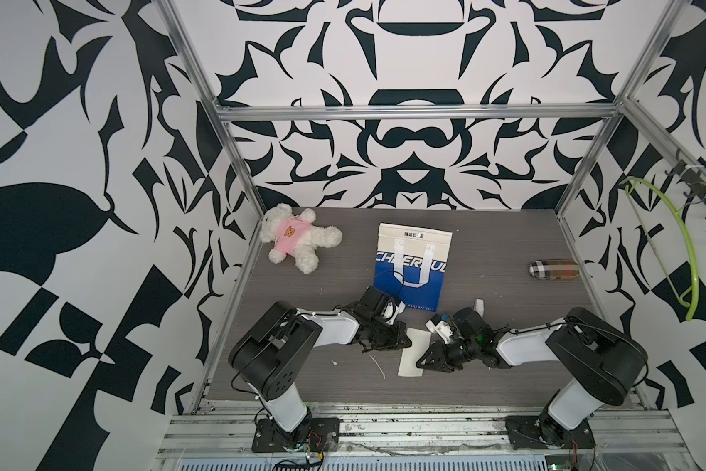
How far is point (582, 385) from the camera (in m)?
0.496
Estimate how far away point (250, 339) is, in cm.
49.0
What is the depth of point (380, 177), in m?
1.158
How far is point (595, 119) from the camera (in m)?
0.984
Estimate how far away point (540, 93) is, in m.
0.923
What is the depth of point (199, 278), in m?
0.897
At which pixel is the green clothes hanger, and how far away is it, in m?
(682, 298), 0.712 m
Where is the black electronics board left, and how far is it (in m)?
(283, 469), 0.736 m
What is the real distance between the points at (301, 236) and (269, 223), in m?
0.120
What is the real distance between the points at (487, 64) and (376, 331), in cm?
77.1
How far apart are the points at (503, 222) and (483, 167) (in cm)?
25.0
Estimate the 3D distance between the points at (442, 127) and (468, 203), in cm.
34.6
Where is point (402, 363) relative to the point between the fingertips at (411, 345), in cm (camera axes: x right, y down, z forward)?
-2.5, 4.0, -3.1
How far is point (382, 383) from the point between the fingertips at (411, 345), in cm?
12.7
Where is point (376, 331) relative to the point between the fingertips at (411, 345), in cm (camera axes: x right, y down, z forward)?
-9.1, -6.8, -10.1
